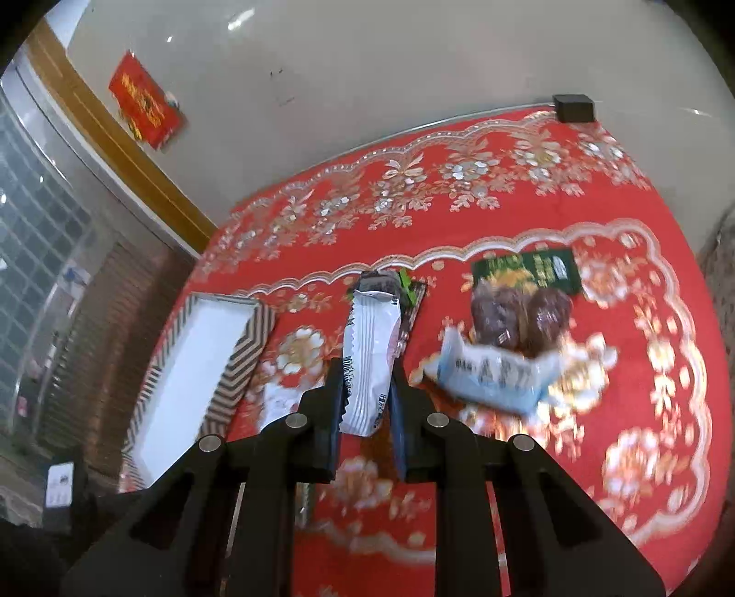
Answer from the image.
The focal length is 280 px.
whats closer to the camera the pale blue packet @ <496, 372> or the dark green pack @ <528, 271>
Answer in a sentence. The pale blue packet @ <496, 372> and the dark green pack @ <528, 271> differ in depth, and the closer of them is the pale blue packet.
whats closer to the camera the spot at <527, 97> or the white snack packet @ <370, 349>
Answer in a sentence. The spot at <527, 97> and the white snack packet @ <370, 349> differ in depth, and the closer of them is the white snack packet @ <370, 349>.
whats closer to the camera the spot at <418, 421> or the spot at <284, 115>
Answer in a sentence. The spot at <418, 421> and the spot at <284, 115> differ in depth, and the closer of them is the spot at <418, 421>.
